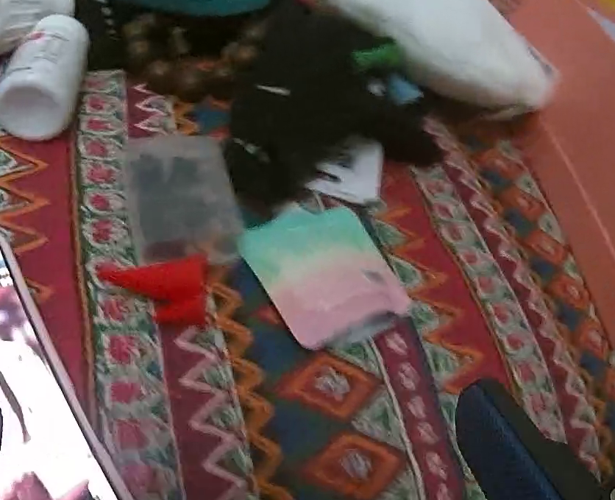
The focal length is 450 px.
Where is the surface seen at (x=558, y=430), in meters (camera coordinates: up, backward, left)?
(-0.098, -0.211, -0.140)

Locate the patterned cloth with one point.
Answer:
(308, 423)

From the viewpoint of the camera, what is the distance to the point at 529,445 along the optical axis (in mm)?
75

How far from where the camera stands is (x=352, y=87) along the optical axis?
244mm

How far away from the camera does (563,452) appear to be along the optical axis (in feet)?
0.233

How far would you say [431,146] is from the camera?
278 millimetres

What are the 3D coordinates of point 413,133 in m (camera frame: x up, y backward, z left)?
(0.068, -0.267, -0.065)

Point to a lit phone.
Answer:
(40, 411)

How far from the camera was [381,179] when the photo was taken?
0.846 ft

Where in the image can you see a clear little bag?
(183, 199)

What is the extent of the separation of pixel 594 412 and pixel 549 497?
217 millimetres

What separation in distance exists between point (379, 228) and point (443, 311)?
0.054m

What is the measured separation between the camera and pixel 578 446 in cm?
21.0

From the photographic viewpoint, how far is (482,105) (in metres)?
0.298

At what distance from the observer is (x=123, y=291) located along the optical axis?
17.1cm
